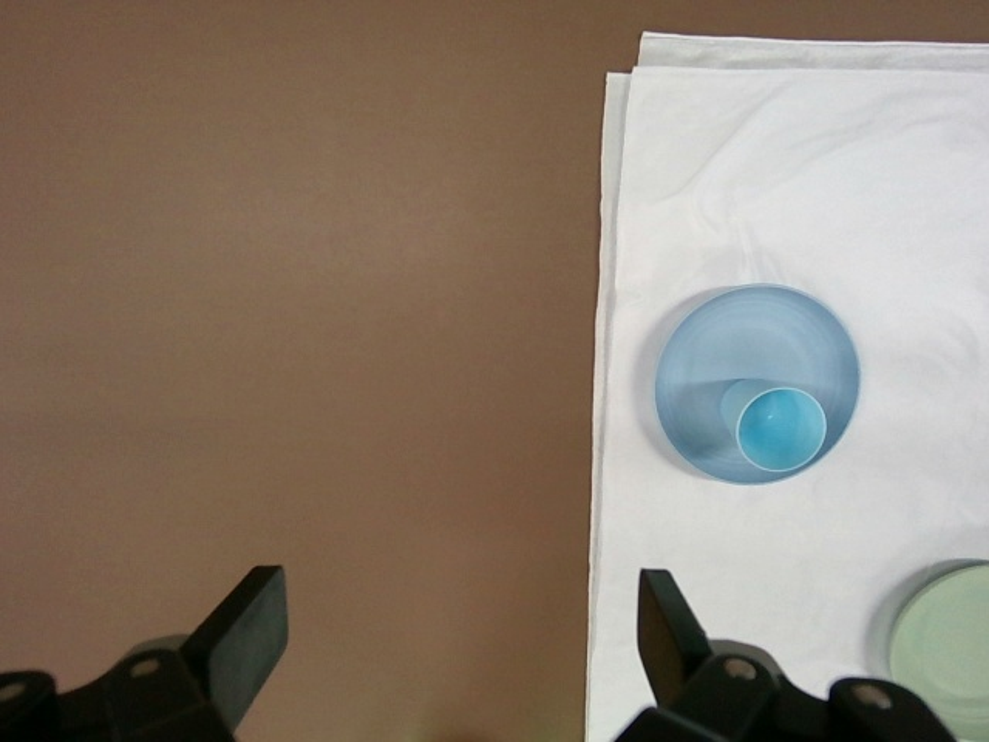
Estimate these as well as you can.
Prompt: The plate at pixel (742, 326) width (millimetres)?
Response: Maybe 195 mm.

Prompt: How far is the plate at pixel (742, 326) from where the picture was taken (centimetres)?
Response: Somewhere near 58.5 cm.

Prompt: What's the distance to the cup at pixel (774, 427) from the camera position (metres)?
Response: Depth: 0.556 m.

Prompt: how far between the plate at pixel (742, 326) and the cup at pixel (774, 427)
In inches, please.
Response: About 4.0 in, straight-line.

